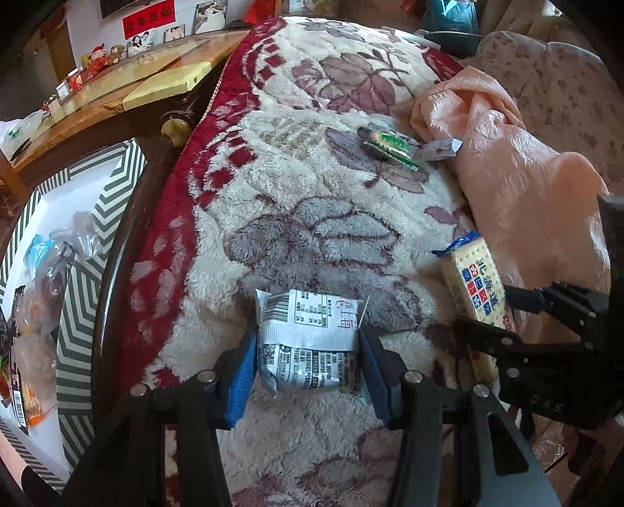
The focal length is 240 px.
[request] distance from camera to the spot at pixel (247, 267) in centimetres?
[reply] 16.3 cm
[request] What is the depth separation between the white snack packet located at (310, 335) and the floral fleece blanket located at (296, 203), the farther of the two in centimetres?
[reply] 8.3 cm
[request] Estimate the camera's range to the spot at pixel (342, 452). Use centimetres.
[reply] 11.5 cm
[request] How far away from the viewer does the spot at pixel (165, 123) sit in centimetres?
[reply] 38.2 cm
